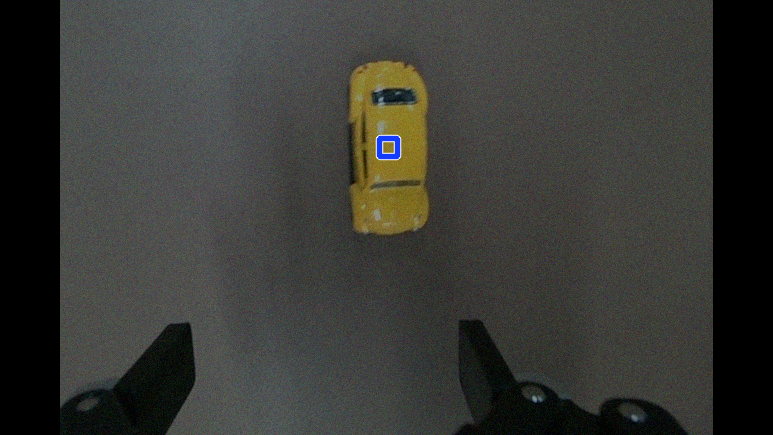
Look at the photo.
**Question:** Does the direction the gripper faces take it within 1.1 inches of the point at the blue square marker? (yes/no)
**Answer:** no

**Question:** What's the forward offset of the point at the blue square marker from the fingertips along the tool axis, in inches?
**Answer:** approximately 4.2 inches

